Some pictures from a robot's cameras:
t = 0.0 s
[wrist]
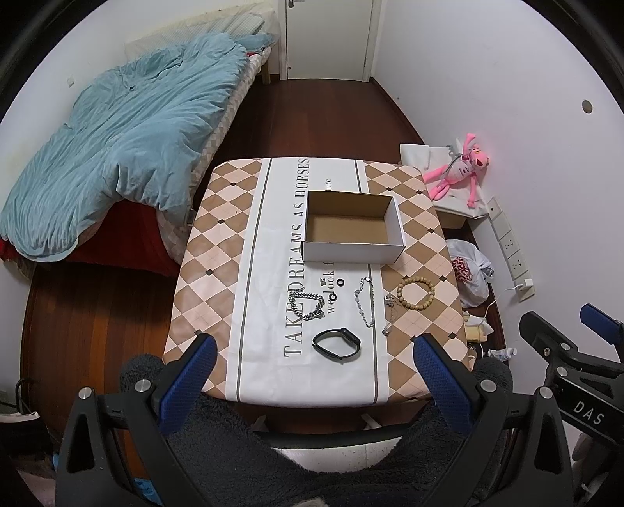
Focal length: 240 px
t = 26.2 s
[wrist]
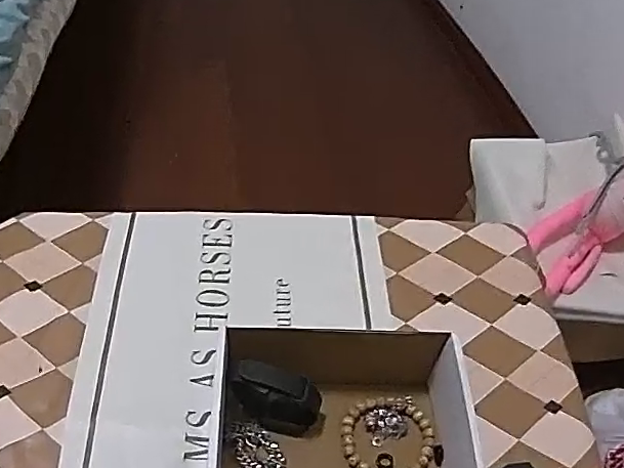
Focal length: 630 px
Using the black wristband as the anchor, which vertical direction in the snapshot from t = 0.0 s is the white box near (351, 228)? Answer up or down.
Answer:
up
